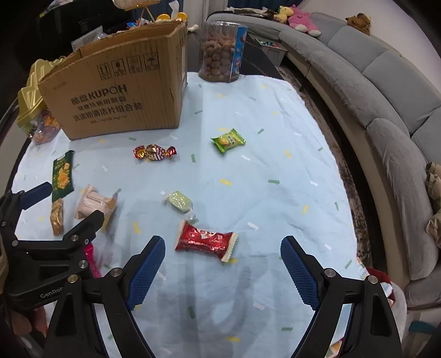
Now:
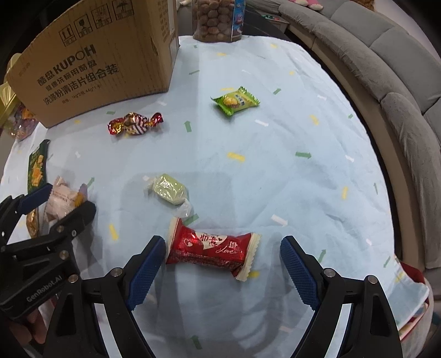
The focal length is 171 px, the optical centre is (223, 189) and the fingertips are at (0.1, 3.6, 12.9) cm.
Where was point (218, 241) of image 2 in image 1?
[211, 234]
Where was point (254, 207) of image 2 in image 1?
[236, 216]
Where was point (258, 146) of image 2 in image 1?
[242, 174]
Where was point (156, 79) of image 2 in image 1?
[171, 119]
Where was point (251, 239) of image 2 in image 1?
[232, 236]
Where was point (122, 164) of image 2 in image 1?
[144, 181]
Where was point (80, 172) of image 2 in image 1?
[107, 183]
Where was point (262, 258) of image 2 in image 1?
[239, 249]
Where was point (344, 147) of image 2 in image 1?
[310, 174]
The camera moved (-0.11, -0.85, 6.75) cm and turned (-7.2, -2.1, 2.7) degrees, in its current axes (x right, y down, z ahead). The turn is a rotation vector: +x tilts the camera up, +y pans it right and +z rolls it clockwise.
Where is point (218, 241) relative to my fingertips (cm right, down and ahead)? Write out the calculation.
Match in image 1: (211, 234)
Lens distortion: small
Without the rotation = (211, 234) rotated by (7.2, 2.1, -2.7) degrees = (219, 212)
Disparity in y = 212 - 241 = -29 px
Pixels from centre = 212 - 189 = 23 px
Depth = (focal length × move down - pixels from centre × move ahead) / disparity = (171 × (-0.85) - 23 × 6.75) / (-29) = (-145.35 - 155.25) / (-29) = -300.6 / (-29) = 10.4 cm
Right of the camera = (x - centre x) × depth / focal length = (218 - 223) × 10.4 / 171 = -0.3 cm
Down from the camera = (y - centre y) × depth / focal length = (241 - 189) × 10.4 / 171 = 3.2 cm
Offset = (right, down, depth) - fingertips = (-0.3, 3.2, 10.4) - (0.1, 3.6, 12.9) = (-0.4, -0.4, -2.5) cm
Between the fingers? maybe
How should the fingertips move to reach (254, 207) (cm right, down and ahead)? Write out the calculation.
Match in image 1: (236, 216)
Lens distortion: small
Without the rotation = (236, 216) rotated by (7.2, 2.1, -2.7) degrees = (243, 194)
Disparity in y = 194 - 207 = -13 px
Pixels from centre = 194 - 189 = 5 px
Depth = (focal length × move down - pixels from centre × move ahead) / disparity = (171 × (-0.85) - 5 × 6.75) / (-13) = (-145.35 - 33.75) / (-13) = -179.1 / (-13) = 13.8 cm
Right of the camera = (x - centre x) × depth / focal length = (254 - 223) × 13.8 / 171 = 2.5 cm
Down from the camera = (y - centre y) × depth / focal length = (207 - 189) × 13.8 / 171 = 1.5 cm
Offset = (right, down, depth) - fingertips = (2.5, 1.5, 13.8) - (0.1, 3.6, 12.9) = (2.4, -2.1, 0.9) cm
Between the fingers? no
